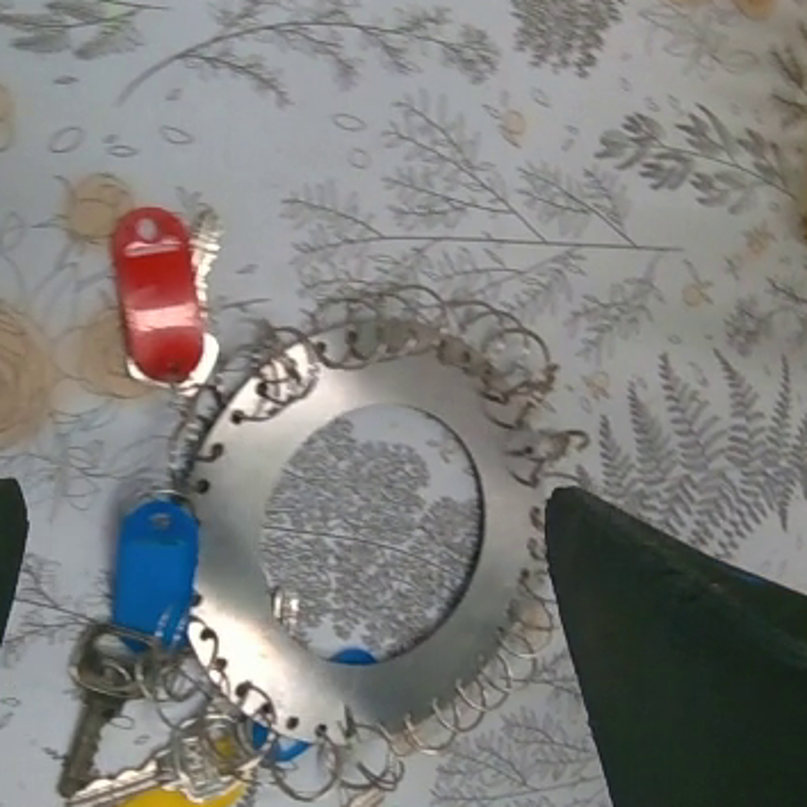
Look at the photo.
Input: Is the measured width of the red key @ (162, 320) above 4.2 centimeters? Answer yes or no.
Output: no
Input: Check this for me: is the blue key @ (158, 543) narrower than 4.2 centimeters? Answer yes or no.
Output: yes
Input: What vertical direction in the picture is the blue key @ (158, 543) from the red key @ (162, 320), up or down?
Output: down
Input: Which way must the red key @ (162, 320) move to be centred horizontally in the photo, right or left?
Output: right
